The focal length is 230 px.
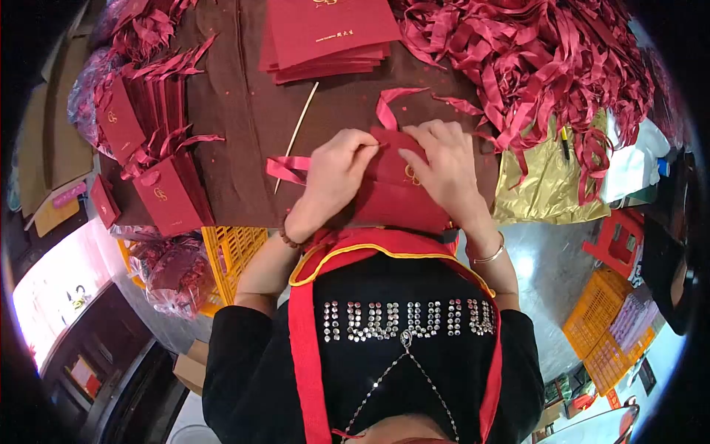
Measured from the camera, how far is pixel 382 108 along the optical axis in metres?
0.276

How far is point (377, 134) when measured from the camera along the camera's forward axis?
288 mm

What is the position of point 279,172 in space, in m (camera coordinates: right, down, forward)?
(-0.105, -0.072, 0.295)

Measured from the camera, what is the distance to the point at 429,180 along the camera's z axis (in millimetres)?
250

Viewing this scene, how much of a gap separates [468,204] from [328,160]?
0.164 metres

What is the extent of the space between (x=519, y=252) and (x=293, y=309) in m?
1.254

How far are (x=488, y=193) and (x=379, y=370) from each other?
310mm

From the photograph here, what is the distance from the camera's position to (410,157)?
0.270m

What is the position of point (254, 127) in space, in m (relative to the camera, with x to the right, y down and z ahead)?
(-0.154, -0.148, 0.301)

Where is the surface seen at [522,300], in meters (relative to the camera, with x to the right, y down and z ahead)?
(1.127, 0.508, 1.170)

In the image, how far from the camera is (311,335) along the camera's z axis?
0.158 metres

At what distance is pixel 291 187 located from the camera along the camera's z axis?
336mm

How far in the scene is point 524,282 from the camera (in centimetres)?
112.0

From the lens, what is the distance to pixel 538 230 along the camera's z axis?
925 millimetres

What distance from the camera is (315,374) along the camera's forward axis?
14.0 cm
